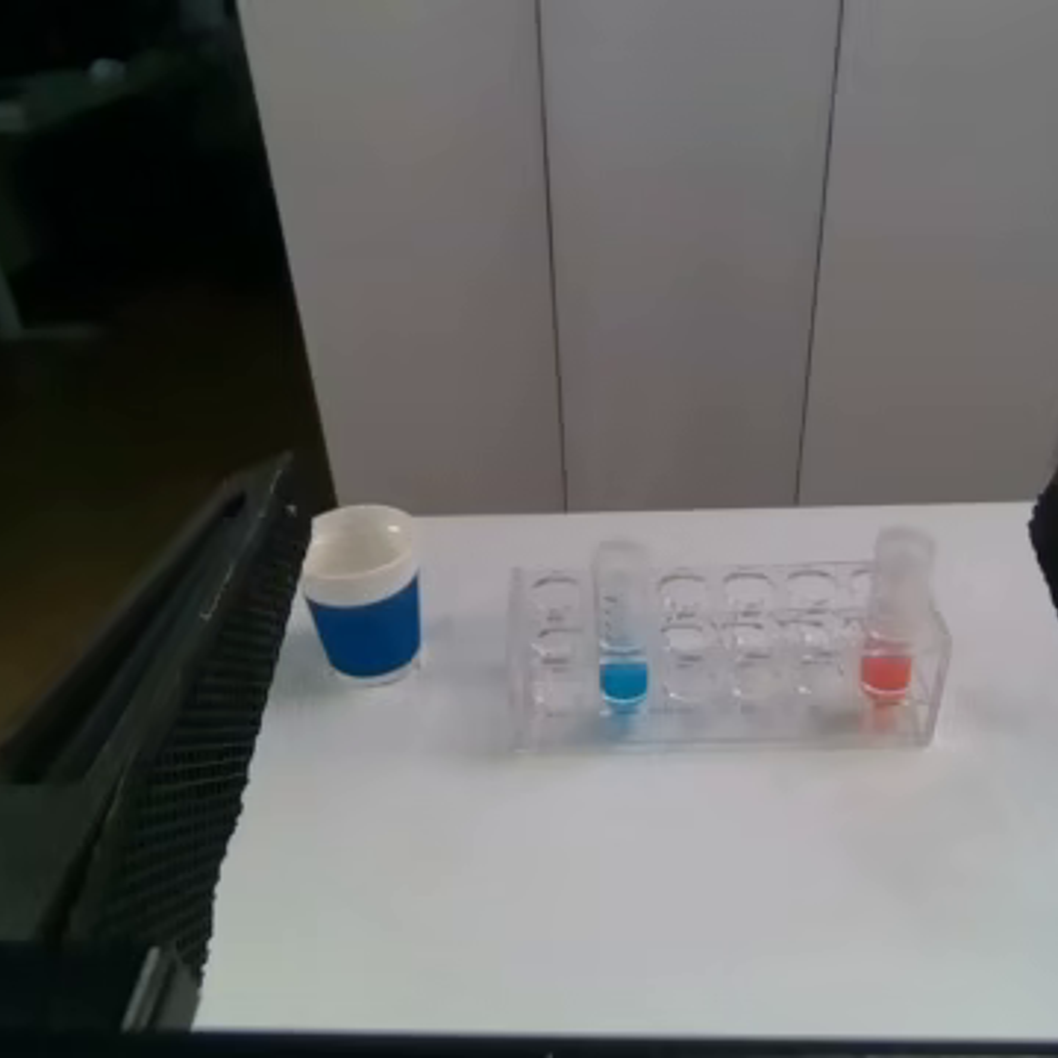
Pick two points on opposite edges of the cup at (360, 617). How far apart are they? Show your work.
Physical span ≈ 10.7 cm
Opposite edges: (360, 506), (360, 680)
Span in the image = 680 − 506 = 174 px
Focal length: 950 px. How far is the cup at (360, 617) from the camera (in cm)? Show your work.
Distance from the camera = focal length × physical span / span in the image = 950 × 10.7 / 174 = 58.4 cm
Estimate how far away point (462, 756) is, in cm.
54.2
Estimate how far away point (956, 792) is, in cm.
50.6
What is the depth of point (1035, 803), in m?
0.496
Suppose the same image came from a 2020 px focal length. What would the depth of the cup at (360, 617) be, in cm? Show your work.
Distance from the camera = focal length × physical span / span in the image = 2020 × 10.7 / 174 = 124.2 cm
